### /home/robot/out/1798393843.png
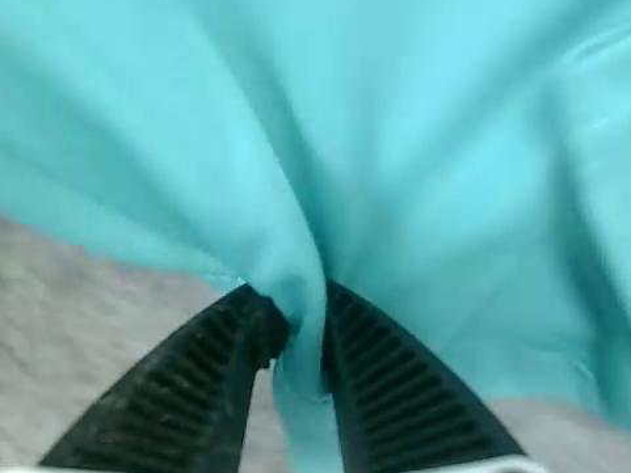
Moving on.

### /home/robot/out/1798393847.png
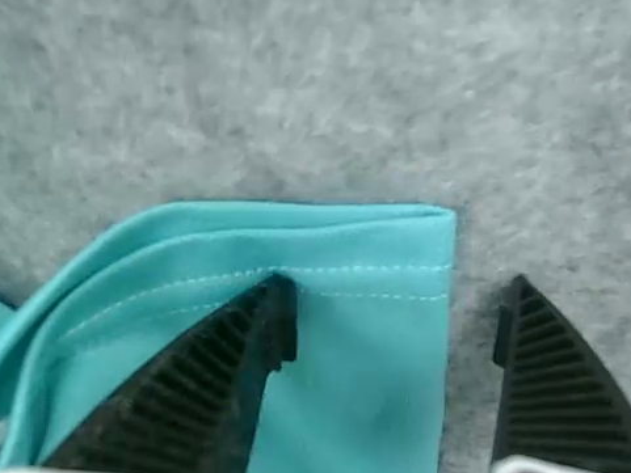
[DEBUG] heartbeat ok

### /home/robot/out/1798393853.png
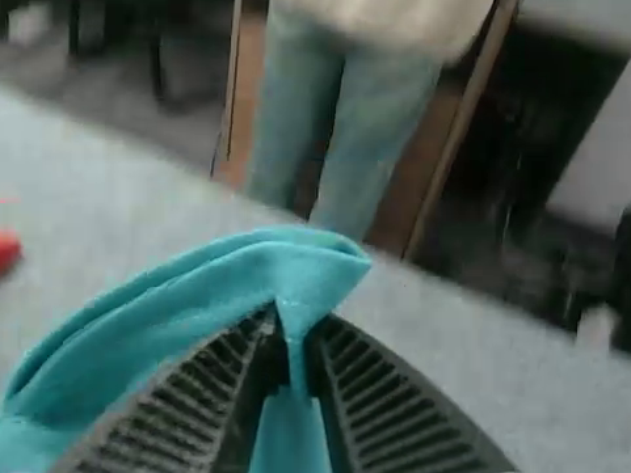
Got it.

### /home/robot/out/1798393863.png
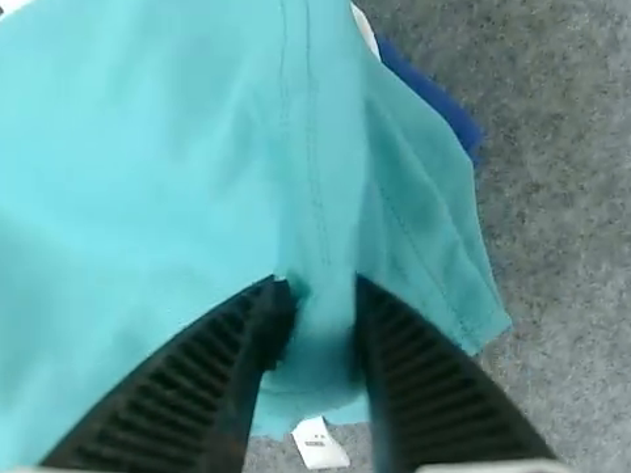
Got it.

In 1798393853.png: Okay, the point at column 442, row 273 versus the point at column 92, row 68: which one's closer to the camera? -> point at column 442, row 273
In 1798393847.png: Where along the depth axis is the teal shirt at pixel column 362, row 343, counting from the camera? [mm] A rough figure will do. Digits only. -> 121
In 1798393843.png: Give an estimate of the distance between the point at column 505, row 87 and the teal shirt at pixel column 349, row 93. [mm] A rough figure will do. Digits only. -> 32
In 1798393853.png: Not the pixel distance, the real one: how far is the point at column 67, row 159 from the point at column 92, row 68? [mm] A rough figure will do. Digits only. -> 1554
